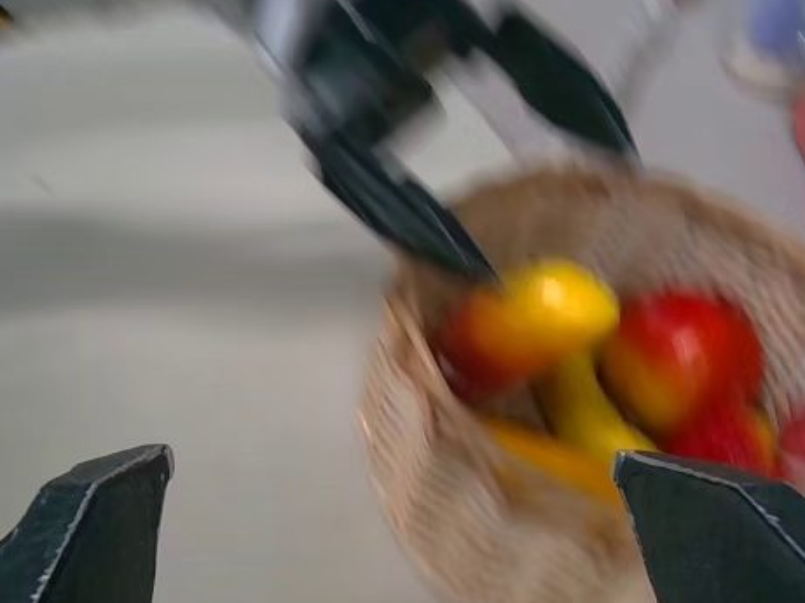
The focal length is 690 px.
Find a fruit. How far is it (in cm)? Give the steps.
Location: (681, 353)
Edges: (653, 296), (702, 411)
Size in the image = sqrt((702 - 653)^2 + (411 - 296)^2) = 125 px
Real size ≈ 5.7 cm
Distance = focal length * real size / size in the image = 690 * 5.7 / 125 = 31.5 cm
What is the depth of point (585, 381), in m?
0.325
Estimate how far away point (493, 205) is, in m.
0.317
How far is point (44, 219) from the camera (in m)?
0.386
